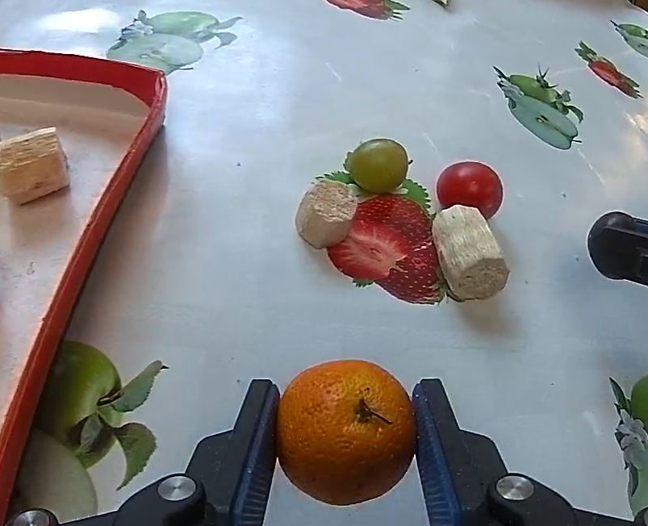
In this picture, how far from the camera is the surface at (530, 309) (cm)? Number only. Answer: 21.6
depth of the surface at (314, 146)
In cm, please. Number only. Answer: 25.0
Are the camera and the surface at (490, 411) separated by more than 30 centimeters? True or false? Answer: false
